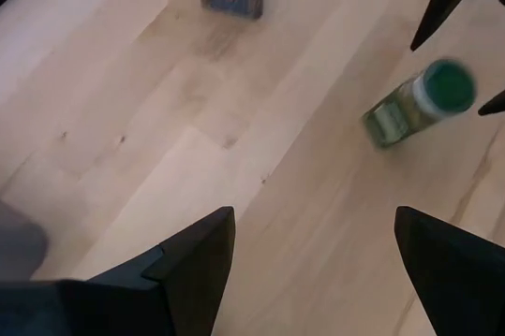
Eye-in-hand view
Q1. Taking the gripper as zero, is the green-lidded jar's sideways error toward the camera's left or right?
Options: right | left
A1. right

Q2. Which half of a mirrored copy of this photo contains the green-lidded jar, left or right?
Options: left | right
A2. left

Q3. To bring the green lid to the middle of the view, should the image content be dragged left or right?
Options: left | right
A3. left

